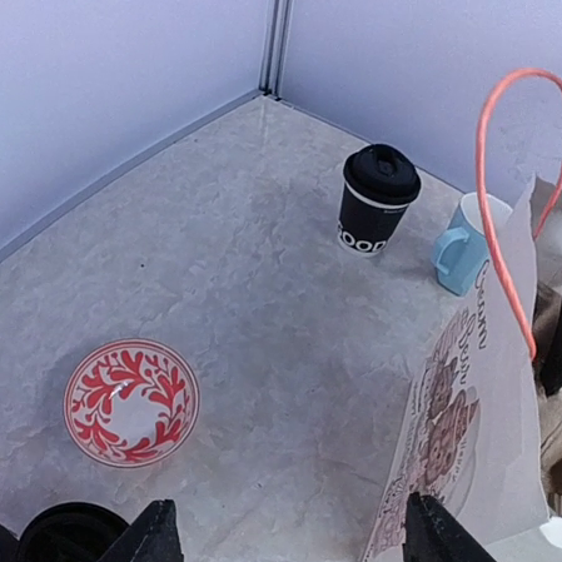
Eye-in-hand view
Input: Measuring the black lid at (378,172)'s sideways offset from the gripper along the camera's right-to-left axis, is it positive or negative?
Output: negative
Input: If I flick the light-blue mug sideways toward whichever left-or-right border of the image is closest, does it go left or right?
Output: right
